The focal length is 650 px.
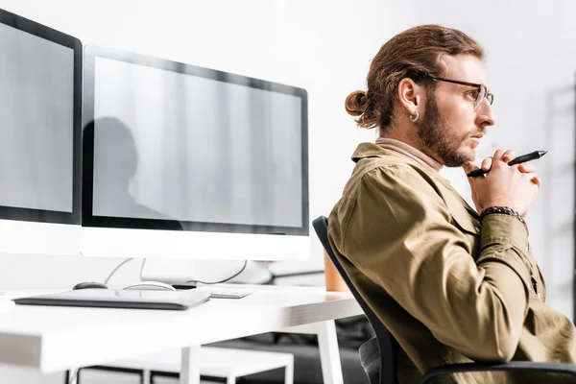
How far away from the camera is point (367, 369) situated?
1162 millimetres

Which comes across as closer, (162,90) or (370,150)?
(370,150)

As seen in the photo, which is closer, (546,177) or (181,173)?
(181,173)

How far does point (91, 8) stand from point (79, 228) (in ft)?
3.65

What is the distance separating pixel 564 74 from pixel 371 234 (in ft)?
10.6

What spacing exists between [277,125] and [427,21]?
2416mm

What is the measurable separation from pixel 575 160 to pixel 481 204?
286 cm

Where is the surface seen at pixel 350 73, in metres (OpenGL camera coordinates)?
(0.33, 0.62, -3.40)

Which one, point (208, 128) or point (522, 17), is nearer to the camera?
point (208, 128)

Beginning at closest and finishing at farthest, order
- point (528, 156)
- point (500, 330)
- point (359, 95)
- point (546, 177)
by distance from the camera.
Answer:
1. point (500, 330)
2. point (528, 156)
3. point (359, 95)
4. point (546, 177)

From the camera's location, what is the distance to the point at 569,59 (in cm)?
375

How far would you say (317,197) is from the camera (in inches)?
127

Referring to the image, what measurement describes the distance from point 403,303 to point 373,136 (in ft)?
8.10

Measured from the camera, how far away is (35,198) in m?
1.21

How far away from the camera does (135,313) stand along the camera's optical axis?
88 centimetres

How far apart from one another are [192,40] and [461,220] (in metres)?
1.73

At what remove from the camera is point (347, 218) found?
1.05 m

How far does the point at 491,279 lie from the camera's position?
3.19ft

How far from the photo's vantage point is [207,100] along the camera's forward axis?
1563 millimetres

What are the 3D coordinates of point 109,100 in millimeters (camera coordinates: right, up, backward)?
(-383, 197, -1403)

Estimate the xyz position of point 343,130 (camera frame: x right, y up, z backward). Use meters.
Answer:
(0.28, 0.31, -3.32)

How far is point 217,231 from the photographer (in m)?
1.51

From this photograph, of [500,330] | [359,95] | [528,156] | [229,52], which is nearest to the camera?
[500,330]
